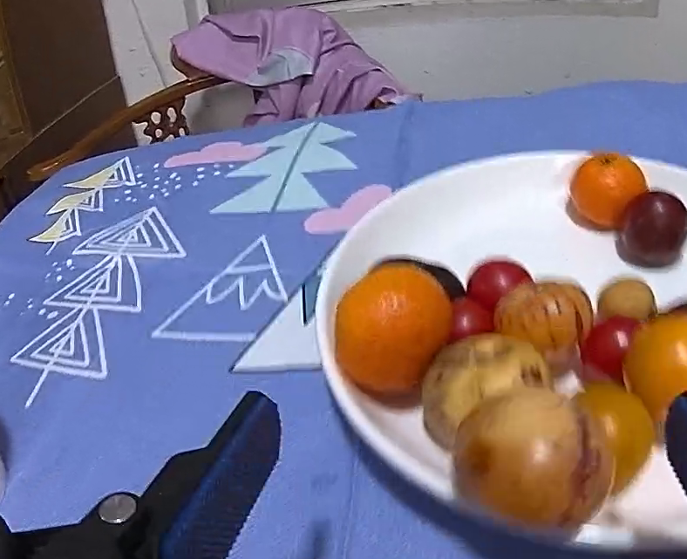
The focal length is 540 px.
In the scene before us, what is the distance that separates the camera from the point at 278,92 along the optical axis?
3.188ft

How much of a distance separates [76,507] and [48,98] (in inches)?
41.16

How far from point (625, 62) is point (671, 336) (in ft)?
4.242

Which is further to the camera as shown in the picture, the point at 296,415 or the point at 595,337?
the point at 296,415

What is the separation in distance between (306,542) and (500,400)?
98 millimetres

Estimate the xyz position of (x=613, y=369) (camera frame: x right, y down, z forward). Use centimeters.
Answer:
(10.1, 3.6, 18.4)

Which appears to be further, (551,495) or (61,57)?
(61,57)

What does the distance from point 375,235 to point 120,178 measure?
0.307 metres

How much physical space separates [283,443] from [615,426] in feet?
0.435

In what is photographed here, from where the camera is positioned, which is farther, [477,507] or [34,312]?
[34,312]

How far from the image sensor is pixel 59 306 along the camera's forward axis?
0.329 metres

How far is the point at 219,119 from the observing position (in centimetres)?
128.8

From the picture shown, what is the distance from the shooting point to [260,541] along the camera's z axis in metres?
0.184

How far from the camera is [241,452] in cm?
10.0

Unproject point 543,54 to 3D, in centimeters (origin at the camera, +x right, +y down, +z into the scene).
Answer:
(47.4, -56.0, 117.3)

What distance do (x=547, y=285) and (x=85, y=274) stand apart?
0.308 m

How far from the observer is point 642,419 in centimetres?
15.0

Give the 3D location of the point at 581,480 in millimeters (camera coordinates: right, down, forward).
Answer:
(58, 52, 119)

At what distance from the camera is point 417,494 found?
189mm

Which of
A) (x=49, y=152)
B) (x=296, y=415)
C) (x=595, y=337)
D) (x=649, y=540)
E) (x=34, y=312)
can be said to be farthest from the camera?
(x=49, y=152)

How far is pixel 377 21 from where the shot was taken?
119.1cm

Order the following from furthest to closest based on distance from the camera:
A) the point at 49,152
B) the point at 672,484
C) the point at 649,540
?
the point at 49,152
the point at 672,484
the point at 649,540

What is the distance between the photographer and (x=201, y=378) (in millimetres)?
257
